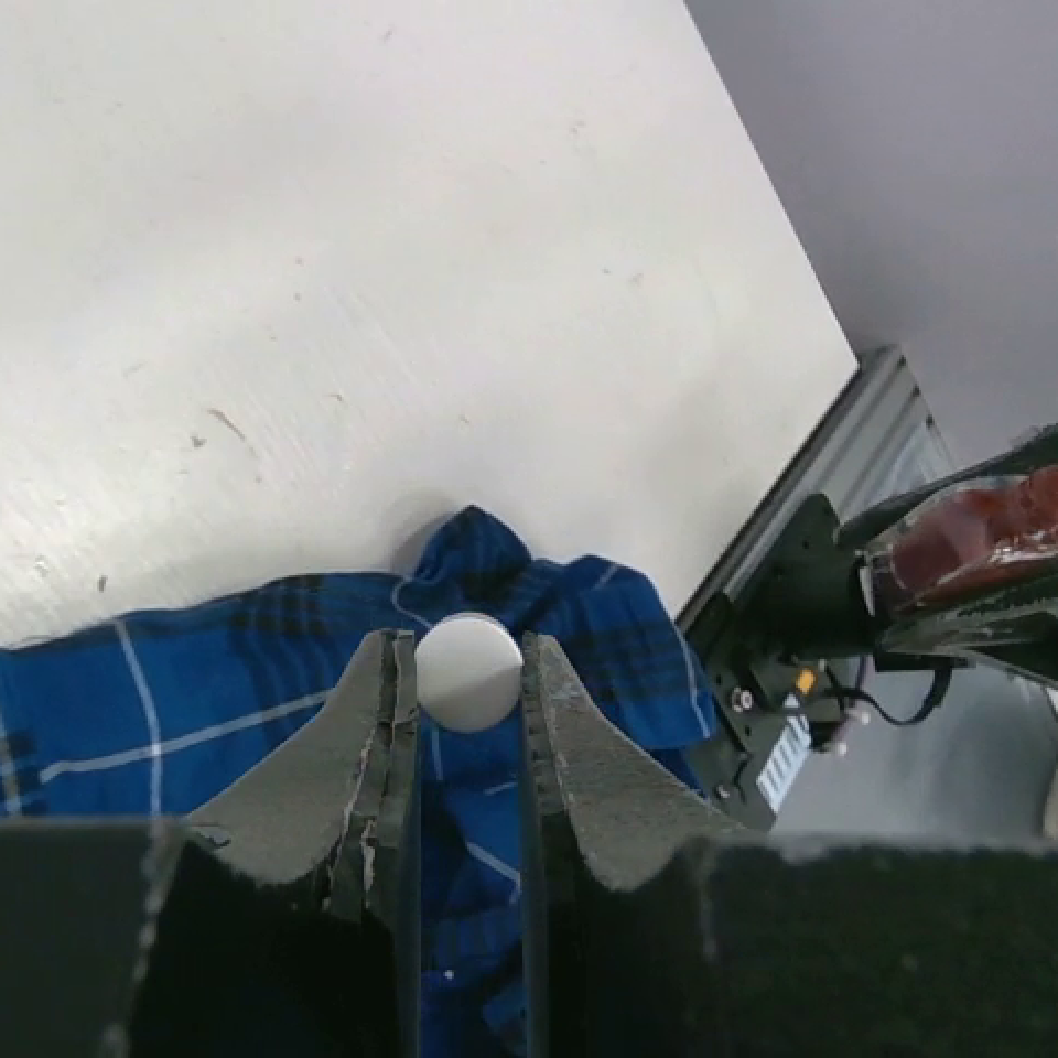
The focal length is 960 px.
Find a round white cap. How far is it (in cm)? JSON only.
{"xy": [470, 662], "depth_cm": 12.9}
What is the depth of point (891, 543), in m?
0.229
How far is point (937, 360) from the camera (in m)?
0.795
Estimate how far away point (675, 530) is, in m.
0.571
